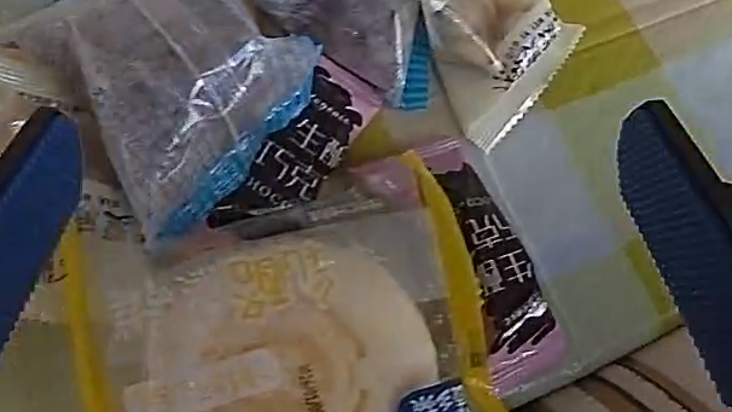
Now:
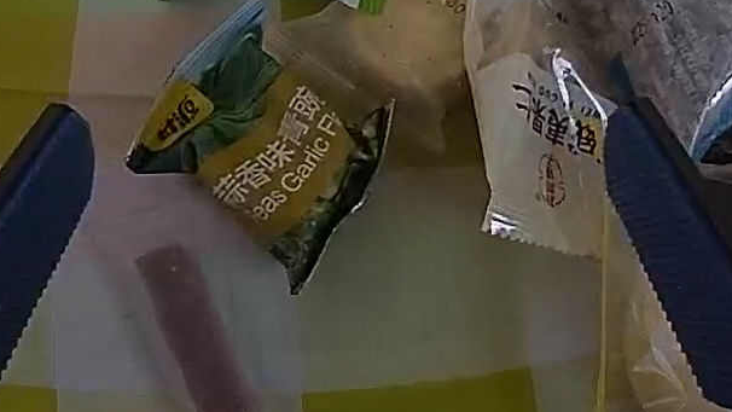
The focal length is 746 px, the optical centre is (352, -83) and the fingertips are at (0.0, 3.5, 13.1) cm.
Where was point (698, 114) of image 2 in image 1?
[148, 188]
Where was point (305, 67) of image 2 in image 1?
out of view
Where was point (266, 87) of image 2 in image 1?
out of view
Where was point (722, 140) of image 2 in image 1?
[227, 204]
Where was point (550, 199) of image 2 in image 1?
[50, 277]
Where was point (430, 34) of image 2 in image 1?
out of view
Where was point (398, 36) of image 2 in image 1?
out of view
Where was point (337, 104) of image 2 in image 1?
out of view
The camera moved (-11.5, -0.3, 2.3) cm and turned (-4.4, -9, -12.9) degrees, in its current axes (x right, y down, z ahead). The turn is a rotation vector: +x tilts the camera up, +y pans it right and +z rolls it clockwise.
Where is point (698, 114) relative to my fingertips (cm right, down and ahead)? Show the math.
In image 1: (148, 188)
Lens distortion: too large to triangulate
Estimated depth ~ 15.9 cm
Right of the camera ~ 8.2 cm
Down from the camera ~ 4.7 cm
From the fingertips = (right, down, depth) - fingertips = (8.2, 4.7, 15.9) - (0.0, 3.5, 13.1) = (8.2, 1.2, 2.8) cm
Is that point where the fingertips would close? no
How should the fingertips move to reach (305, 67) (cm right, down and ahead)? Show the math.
In image 1: out of view, so can't triangulate
Estimated depth ~ 18.3 cm
Right of the camera = (x - centre x) * depth / focal length = (305 - 352) * 18.3 / 746 = -1.2 cm
Down from the camera = (y - centre y) * depth / focal length = (67 - (-83)) * 18.3 / 746 = 3.7 cm
From the fingertips = (right, down, depth) - fingertips = (-1.2, 3.7, 18.3) - (0.0, 3.5, 13.1) = (-1.2, 0.2, 5.2) cm
Is that point where the fingertips would close? no
